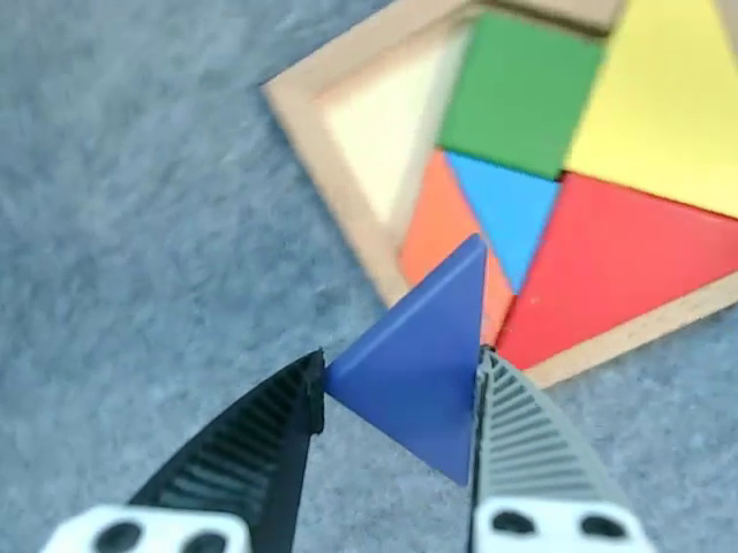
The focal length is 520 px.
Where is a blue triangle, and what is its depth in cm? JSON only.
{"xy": [420, 375], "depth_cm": 12.3}
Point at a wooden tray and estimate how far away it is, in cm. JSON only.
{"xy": [329, 160], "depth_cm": 15.0}
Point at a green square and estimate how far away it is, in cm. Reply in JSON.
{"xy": [519, 92], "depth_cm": 13.6}
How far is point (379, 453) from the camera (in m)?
0.184
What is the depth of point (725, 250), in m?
0.145
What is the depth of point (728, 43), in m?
0.130
